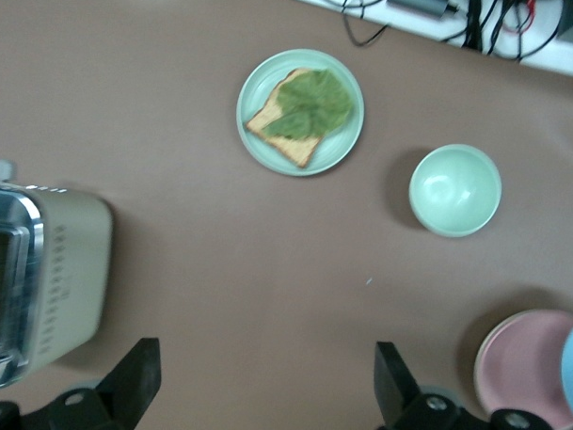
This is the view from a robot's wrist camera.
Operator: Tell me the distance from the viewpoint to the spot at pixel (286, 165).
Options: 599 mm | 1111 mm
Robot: 599 mm
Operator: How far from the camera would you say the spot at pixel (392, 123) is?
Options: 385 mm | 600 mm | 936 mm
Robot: 600 mm
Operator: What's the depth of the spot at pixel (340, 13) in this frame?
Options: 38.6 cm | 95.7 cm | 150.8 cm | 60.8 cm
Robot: 60.8 cm
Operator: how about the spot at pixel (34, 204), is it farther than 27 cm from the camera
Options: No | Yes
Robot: Yes
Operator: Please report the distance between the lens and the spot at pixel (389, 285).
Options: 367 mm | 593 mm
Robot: 593 mm
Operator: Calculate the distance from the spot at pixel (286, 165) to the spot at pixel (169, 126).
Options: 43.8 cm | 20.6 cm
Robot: 20.6 cm
